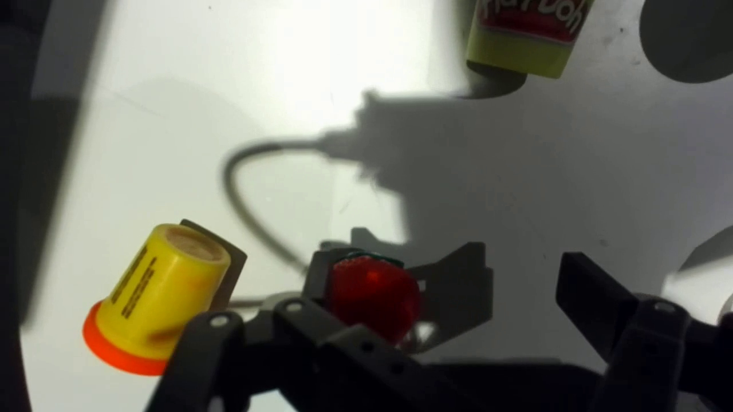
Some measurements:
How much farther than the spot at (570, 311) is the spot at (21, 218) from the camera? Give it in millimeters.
70
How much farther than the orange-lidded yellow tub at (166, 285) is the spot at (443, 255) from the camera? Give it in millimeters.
29
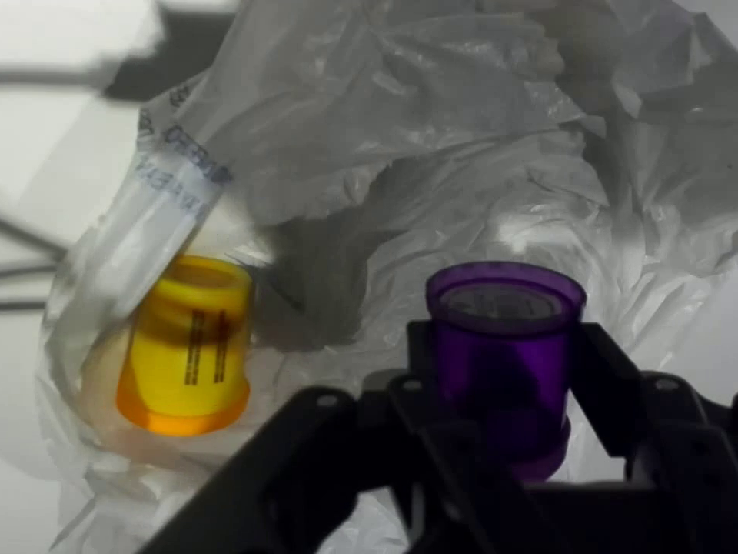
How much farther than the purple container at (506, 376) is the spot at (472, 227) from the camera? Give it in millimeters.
93
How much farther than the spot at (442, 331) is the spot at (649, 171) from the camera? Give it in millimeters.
83
